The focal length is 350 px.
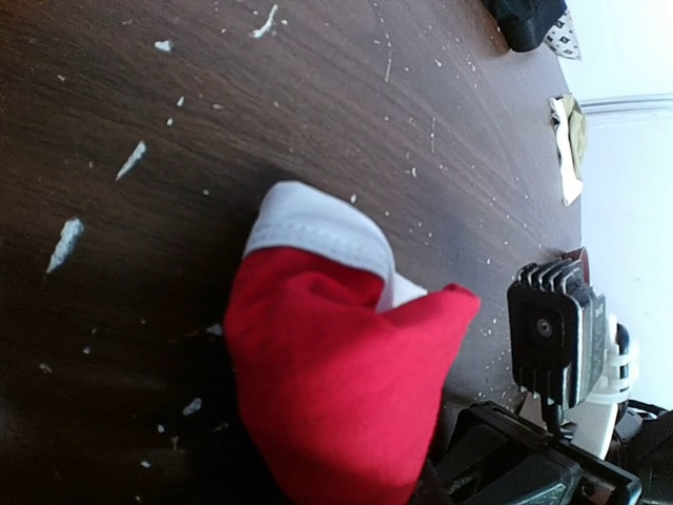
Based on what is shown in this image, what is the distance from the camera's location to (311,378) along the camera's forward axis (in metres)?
0.059

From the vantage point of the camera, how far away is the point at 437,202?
0.508 ft

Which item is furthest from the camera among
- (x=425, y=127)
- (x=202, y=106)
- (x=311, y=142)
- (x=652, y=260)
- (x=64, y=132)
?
(x=652, y=260)

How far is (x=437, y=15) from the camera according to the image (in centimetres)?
16.1

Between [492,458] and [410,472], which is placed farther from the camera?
[492,458]

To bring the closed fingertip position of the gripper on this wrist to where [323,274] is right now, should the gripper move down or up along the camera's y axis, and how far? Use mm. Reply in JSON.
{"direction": "up", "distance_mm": 50}

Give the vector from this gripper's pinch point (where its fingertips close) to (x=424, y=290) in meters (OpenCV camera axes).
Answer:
(0.032, -0.040, 0.054)

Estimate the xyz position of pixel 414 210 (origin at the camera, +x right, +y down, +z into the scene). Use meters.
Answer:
(0.028, -0.021, 0.141)

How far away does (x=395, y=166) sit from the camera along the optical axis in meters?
0.131

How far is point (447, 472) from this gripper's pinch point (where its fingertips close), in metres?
0.056

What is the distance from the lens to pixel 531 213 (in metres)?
0.286

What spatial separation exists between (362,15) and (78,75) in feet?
0.346

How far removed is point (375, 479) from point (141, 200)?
2.93 inches

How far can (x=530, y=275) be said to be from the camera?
11.8cm

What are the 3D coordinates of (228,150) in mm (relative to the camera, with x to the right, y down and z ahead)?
(-29, -27, 81)

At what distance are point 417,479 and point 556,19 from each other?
1.196ft

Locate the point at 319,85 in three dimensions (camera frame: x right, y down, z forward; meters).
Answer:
(-0.009, -0.055, 0.101)

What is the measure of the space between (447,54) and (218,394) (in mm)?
192

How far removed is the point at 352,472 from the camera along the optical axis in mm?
59

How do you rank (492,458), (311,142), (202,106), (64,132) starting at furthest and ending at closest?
1. (492,458)
2. (311,142)
3. (202,106)
4. (64,132)

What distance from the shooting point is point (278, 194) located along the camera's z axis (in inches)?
3.36

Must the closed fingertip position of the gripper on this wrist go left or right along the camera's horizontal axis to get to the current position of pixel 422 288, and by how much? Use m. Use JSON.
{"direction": "right", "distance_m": 0.031}

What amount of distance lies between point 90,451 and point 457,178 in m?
0.181

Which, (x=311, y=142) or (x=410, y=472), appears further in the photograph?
(x=311, y=142)

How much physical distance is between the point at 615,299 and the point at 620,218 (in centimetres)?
18.0

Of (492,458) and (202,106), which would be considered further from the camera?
(492,458)

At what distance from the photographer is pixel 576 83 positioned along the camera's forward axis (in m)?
0.609
